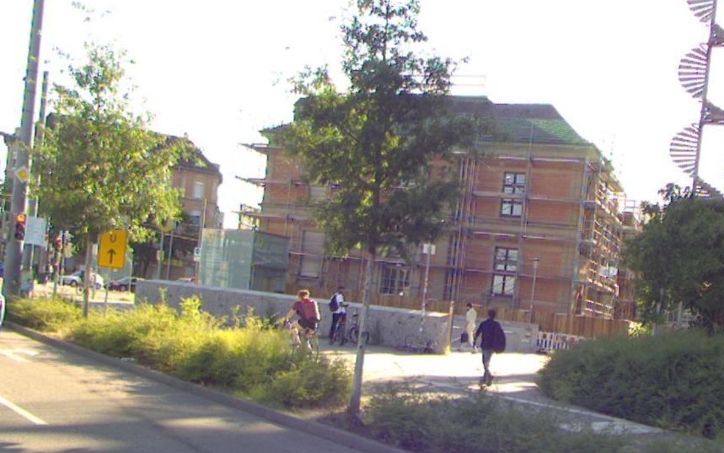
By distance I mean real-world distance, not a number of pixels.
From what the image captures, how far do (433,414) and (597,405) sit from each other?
6.00 m

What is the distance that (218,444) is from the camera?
882 cm

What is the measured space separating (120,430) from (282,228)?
142 feet

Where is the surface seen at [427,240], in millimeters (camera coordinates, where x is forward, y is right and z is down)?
(11712, 931, 192)

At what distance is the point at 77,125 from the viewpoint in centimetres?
1924

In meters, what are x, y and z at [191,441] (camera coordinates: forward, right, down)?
(8.77, -1.78, 2.17)

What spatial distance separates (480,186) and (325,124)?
119ft

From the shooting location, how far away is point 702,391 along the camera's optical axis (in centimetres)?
1253

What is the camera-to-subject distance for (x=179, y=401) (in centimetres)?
1179

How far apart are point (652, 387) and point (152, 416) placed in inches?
313

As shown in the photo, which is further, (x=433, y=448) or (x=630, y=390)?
(x=630, y=390)

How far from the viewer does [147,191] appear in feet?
69.9

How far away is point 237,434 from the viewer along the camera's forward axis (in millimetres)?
9639

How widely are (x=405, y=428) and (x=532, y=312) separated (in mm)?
32457

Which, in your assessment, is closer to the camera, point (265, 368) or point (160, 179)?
point (265, 368)

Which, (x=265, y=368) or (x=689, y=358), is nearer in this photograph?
(x=265, y=368)

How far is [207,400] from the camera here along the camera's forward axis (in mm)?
12347

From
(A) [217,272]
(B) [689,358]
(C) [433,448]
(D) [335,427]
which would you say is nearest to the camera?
(C) [433,448]

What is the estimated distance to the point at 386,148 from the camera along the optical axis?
11669mm

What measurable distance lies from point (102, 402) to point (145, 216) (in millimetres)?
10247

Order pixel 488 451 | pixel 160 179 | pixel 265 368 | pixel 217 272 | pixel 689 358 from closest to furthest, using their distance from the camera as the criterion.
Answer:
pixel 488 451, pixel 265 368, pixel 689 358, pixel 160 179, pixel 217 272

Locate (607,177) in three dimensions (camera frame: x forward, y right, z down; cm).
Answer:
(4658, 1389, -270)

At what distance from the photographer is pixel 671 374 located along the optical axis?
1339 cm
